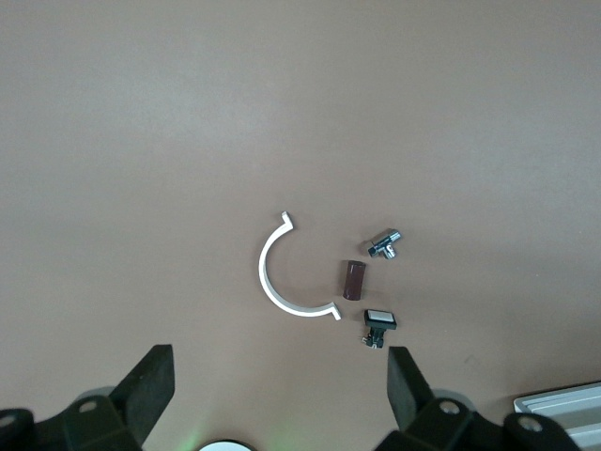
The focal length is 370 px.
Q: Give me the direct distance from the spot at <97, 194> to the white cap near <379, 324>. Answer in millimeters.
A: ~516 millimeters
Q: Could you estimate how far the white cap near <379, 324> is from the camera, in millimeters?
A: ~597 millimeters
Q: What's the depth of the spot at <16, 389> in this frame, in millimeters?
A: ~669 millimeters
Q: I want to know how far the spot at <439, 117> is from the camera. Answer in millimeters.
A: ~570 millimeters
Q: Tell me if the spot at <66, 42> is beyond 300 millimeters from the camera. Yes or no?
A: yes
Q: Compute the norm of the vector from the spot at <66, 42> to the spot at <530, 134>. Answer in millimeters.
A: ~743 millimeters
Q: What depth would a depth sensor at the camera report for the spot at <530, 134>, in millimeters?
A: ~571 millimeters
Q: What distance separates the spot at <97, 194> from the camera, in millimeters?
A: ~602 millimeters
